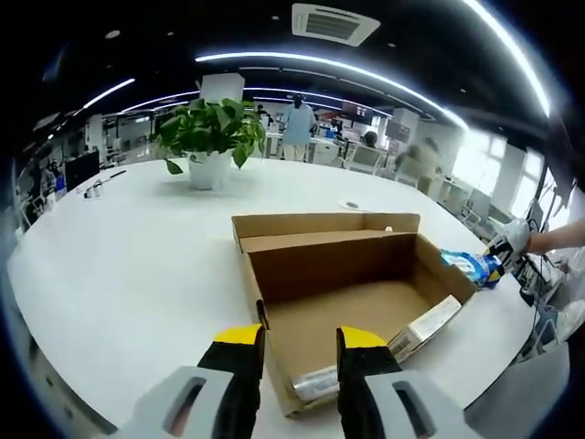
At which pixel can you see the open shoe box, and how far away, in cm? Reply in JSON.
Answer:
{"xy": [342, 296], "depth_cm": 27.4}

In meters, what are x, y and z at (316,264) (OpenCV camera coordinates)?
(0.021, 0.035, 0.247)

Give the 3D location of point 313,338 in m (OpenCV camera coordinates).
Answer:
(0.016, 0.122, 0.210)

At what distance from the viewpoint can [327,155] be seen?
2.897 meters

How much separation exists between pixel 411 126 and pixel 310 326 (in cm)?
604.1

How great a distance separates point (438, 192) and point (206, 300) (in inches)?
164.98

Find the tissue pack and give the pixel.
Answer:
(474,267)

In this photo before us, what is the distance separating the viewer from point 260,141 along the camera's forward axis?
0.569 m

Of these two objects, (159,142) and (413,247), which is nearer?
(413,247)

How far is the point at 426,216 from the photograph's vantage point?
2.202 feet

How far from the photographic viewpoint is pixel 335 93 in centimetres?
444.9

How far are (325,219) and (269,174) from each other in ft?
1.520

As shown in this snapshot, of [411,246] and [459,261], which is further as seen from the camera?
[459,261]

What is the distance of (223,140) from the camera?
0.453 m

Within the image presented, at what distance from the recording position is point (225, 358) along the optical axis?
0.212 feet

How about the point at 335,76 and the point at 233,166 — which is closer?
the point at 233,166

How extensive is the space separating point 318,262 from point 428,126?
5.946 metres

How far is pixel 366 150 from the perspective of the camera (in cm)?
234.5

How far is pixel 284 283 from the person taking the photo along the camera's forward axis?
24.2 centimetres
